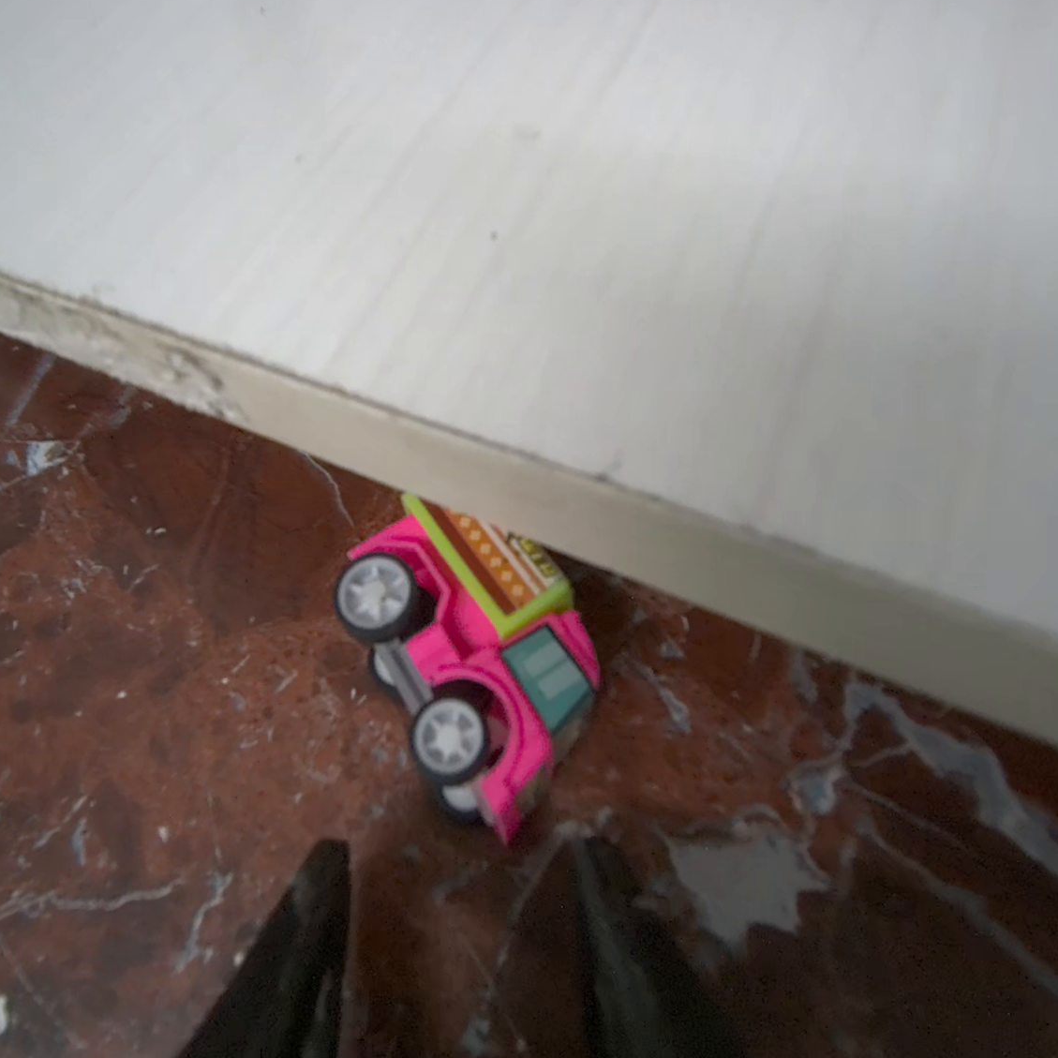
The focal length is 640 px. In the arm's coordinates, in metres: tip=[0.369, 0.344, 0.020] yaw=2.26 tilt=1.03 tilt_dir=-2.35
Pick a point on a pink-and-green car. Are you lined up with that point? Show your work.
Pink-and-green car: at (454, 599)
Going straight down, the gripper lands at: (455, 875)
Gap right in the image ≈ 0.005 m
Gap up in the image ≈ 0.034 m
Image right, in the arm's axes = (cos(yaw), sin(yaw)) = (cos(2.26), sin(2.26)) = (-0.636, 0.772)
Image up, in the arm's axes = (-sin(yaw), cos(yaw)) = (-0.772, -0.636)
Move = gap right × image right + gap up × image up = 0.005 × (-0.636, 0.772) + 0.034 × (-0.772, -0.636) = (-0.029, -0.018) m
Goal = tip + move = (0.369, 0.344) + (-0.029, -0.018) = (0.340, 0.326) m
Distance to move = √((-0.029)² + (-0.018)²) = 0.034 m
Lined up (within 0.02 m)? 0.034 ≥ 0.02, so no
